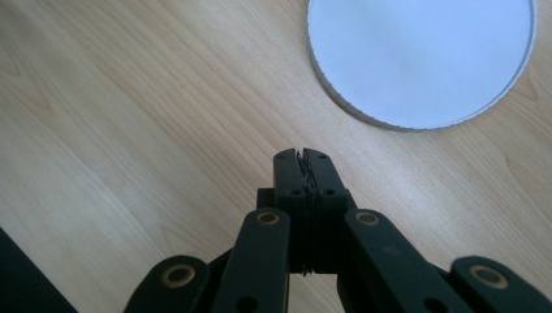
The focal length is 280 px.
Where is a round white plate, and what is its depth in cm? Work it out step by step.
Location: (418, 61)
Endpoints: (314, 64), (525, 64)
Size in the image = 525 − 314 = 211 px
Real size ≈ 15.6 cm
Distance = focal length × real size / size in the image = 280 × 15.6 / 211 = 20.7 cm
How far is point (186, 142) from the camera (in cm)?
23.1
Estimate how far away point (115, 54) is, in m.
0.235
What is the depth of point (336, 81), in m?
0.213
